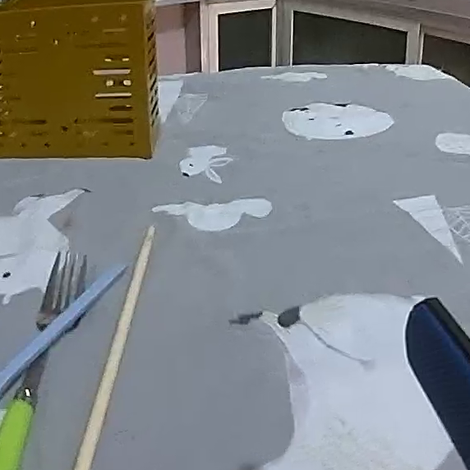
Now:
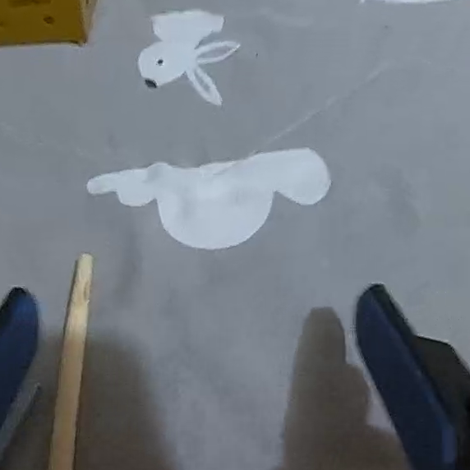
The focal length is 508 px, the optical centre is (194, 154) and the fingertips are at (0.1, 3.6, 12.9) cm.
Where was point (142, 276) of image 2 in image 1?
[176, 236]
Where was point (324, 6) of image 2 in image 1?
[286, 142]
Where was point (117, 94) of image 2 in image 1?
[167, 177]
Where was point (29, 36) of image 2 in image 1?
[118, 153]
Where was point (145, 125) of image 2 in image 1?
[181, 188]
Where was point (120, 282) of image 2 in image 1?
[166, 238]
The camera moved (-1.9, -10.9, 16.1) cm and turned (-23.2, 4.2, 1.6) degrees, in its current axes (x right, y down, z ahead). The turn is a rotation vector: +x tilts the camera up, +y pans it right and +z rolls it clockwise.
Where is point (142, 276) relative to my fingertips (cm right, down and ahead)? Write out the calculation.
Match in image 1: (176, 236)
Lens distortion: small
Corrected for the turn = (176, 236) rotated by (23.2, -4.2, -1.6) degrees = (137, 28)
Shift in y = 28 - 276 = -248 px
Pixels from centre = 28 - 154 = -126 px
Depth = (focal length * move down - pixels from centre * move ahead) / shift = (508 * (-10.9) - (-126) * 16.1) / (-248) = (-5537.2 - (-2028.6)) / (-248) = -3508.6 / (-248) = 14.1 cm
Right of the camera = (x - centre x) * depth / focal length = (142 - 194) * 14.1 / 508 = -1.4 cm
Down from the camera = (y - centre y) * depth / focal length = (276 - 154) * 14.1 / 508 = 3.4 cm
From the fingertips = (right, down, depth) - fingertips = (-1.4, 3.4, 14.1) - (0.1, 3.6, 12.9) = (-1.5, -0.2, 1.2) cm
Would closing now pinch that exact spot? maybe
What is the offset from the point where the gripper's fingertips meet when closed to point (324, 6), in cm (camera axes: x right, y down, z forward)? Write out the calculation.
Match in image 1: (286, 142)
Lens distortion: too large to triangulate
Depth ≈ 23.6 cm
Right of the camera ≈ 6.4 cm
Down from the camera ≈ -7.2 cm
From the fingertips = (right, down, depth) - fingertips = (6.4, -7.2, 23.6) - (0.1, 3.6, 12.9) = (6.3, -10.8, 10.7) cm
Would closing now pinch that exact spot? no
